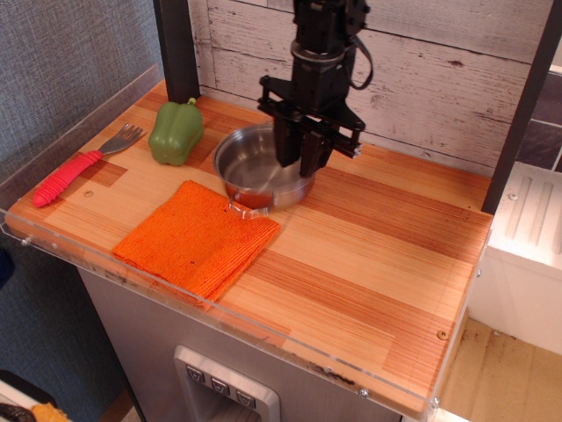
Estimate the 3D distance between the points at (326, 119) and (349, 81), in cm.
4.3
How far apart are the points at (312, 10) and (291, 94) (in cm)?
7.1
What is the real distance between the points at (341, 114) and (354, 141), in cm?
2.3
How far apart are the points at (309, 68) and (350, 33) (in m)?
0.038
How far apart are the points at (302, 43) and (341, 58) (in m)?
0.030
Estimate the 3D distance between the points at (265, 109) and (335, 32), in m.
0.104
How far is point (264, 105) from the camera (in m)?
0.456
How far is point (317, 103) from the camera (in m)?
0.409
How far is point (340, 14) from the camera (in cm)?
37.0
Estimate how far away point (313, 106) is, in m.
0.412
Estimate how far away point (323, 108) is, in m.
0.419
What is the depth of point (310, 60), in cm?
38.2
